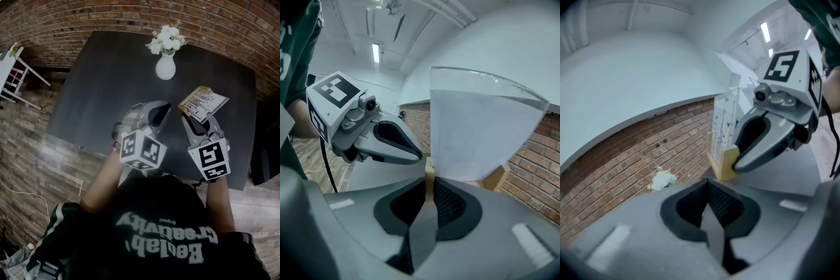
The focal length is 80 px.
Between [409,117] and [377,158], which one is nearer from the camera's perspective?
[377,158]

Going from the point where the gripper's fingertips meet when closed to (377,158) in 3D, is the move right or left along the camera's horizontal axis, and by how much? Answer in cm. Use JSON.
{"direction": "left", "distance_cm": 7.9}

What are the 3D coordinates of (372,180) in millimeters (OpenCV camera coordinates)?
(-269, 221, 413)

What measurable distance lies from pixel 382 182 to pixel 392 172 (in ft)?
0.363

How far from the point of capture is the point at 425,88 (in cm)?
134.0

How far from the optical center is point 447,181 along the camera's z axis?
0.089 metres

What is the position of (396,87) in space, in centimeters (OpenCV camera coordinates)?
(-120.5, -255.7, 367.4)

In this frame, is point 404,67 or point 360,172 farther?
point 404,67

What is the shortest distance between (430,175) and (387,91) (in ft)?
14.718

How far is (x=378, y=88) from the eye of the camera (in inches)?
133.26

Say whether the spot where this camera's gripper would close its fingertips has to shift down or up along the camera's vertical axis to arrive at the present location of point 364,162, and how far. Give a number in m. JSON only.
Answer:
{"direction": "down", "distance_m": 0.105}

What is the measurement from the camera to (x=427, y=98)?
120.3 centimetres

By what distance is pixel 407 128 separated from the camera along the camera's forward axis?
160 millimetres

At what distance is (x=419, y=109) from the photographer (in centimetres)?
175.5

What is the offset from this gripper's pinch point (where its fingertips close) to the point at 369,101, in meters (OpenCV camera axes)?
(-0.087, -0.110, 0.007)

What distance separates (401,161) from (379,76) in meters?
4.759

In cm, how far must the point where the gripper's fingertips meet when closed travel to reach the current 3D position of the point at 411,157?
4.2

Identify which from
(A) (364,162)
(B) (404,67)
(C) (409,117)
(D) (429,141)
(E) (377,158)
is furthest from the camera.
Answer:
(B) (404,67)

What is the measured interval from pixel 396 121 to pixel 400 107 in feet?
12.659

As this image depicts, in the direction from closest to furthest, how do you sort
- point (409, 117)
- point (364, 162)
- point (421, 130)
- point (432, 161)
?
1. point (432, 161)
2. point (364, 162)
3. point (421, 130)
4. point (409, 117)

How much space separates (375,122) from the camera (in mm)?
139

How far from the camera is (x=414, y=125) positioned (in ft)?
6.035

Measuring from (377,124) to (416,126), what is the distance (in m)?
1.633

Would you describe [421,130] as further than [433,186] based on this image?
Yes

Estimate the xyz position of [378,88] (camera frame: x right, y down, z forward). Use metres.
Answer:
(-2.026, -2.364, 3.383)

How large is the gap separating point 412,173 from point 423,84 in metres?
1.590

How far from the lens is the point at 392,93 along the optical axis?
3680mm
